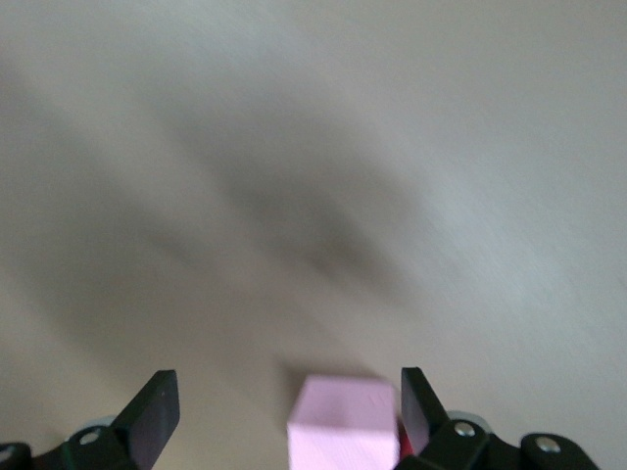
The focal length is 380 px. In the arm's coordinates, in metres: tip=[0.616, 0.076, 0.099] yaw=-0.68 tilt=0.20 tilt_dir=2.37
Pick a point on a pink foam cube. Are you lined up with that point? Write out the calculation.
Pink foam cube: at (343, 420)
Where the gripper would land: (328, 308)
Offset right in the picture: about 0.017 m
Offset up in the picture: about -0.049 m
Picture right, in the arm's axes = (cos(yaw), sin(yaw)) = (cos(-0.68), sin(-0.68)) = (0.778, -0.629)
Picture up, in the arm's axes = (-sin(yaw), cos(yaw)) = (0.629, 0.778)
Move = offset right * picture right + offset up * picture up = 0.017 * (0.778, -0.629) + (-0.049) * (0.629, 0.778) = (-0.018, -0.049) m
Target = tip + move = (0.616, 0.076) + (-0.018, -0.049) = (0.598, 0.027) m
Length of the move = sqrt((-0.018)^2 + (-0.049)^2) = 0.052 m
Lined up (within 0.02 m)? 0.052 >= 0.02, so no
